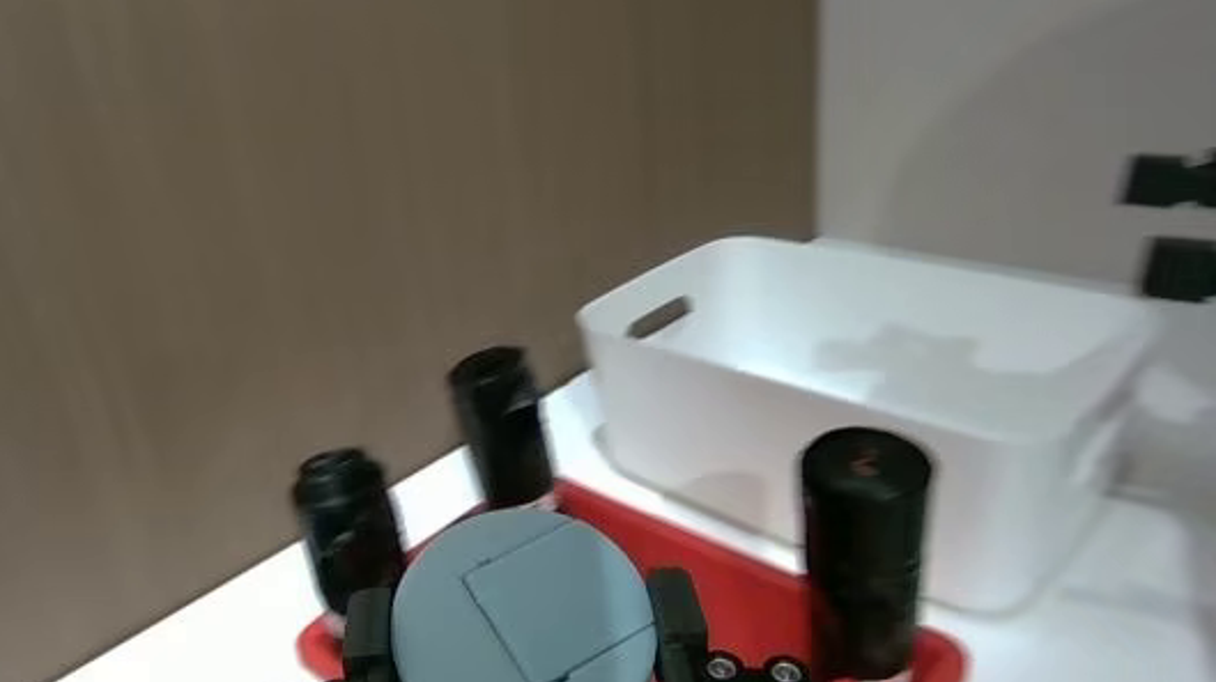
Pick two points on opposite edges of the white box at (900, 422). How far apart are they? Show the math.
True size ≈ 30.0 cm
Edge pixels: (592, 360), (1112, 466)
Size in pixels = √((1112 - 592)² + (466 - 360)²) = 531 px
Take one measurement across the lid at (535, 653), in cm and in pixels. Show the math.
True size ≈ 4.7 cm
Edge pixels: (394, 653), (653, 653)
Size in pixels = 653 - 394 = 259 px
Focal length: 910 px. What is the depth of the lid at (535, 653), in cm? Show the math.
Distance from the camera = focal length × true size / size in pixels = 910 × 4.7 / 259 = 16.5 cm
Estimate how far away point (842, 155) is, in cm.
93.1
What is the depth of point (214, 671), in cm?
49.9
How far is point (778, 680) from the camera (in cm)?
15.1
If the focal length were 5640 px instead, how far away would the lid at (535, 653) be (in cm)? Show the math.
Distance from the camera = focal length × true size / size in pixels = 5640 × 4.7 / 259 = 102.3 cm
